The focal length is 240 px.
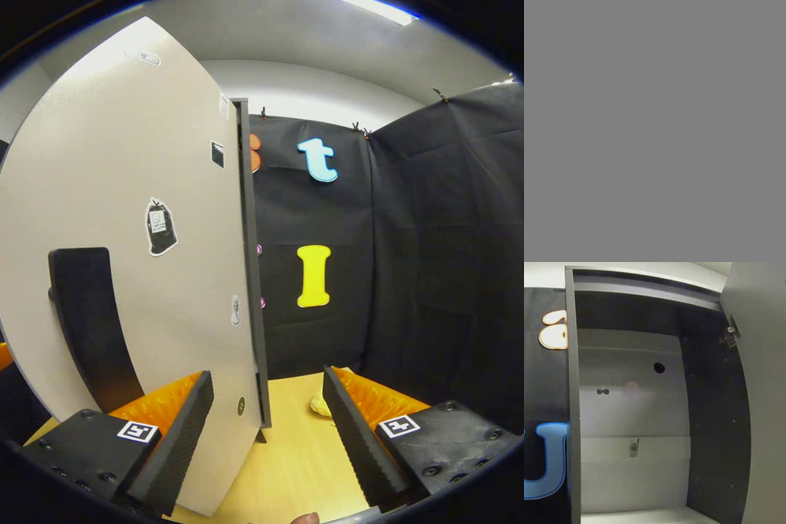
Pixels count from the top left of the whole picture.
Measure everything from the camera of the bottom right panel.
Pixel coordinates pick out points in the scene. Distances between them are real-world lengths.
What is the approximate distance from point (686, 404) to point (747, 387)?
0.289m

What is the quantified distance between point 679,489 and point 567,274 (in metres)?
0.700

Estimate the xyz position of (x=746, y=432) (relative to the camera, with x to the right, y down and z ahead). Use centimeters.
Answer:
(20.6, 8.1, 47.9)

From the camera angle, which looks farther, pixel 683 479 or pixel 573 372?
pixel 683 479

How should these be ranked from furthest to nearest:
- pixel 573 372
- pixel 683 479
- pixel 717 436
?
pixel 683 479, pixel 717 436, pixel 573 372

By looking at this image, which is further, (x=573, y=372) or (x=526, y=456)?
(x=526, y=456)

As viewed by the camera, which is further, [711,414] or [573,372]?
[711,414]

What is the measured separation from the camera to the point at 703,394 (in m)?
0.668

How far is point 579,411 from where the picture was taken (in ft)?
1.046

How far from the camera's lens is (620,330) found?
0.732 m

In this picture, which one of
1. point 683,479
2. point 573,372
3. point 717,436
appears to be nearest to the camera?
point 573,372

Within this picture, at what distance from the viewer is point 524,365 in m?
0.738

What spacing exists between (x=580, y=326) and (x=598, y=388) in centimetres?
22.5

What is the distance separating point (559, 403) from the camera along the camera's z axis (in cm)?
74.5

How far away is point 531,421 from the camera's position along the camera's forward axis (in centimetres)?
68.6

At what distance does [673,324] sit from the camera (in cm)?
68.3

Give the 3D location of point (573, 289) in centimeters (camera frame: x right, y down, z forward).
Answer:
(-12.5, -22.6, 38.4)

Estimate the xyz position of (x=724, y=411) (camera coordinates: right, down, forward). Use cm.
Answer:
(17.7, 4.1, 57.2)

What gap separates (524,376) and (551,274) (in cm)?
64.1

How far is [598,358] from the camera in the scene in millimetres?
677

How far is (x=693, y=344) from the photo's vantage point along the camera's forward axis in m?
0.714

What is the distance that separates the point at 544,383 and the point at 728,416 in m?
0.603

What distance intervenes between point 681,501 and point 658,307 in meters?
0.615
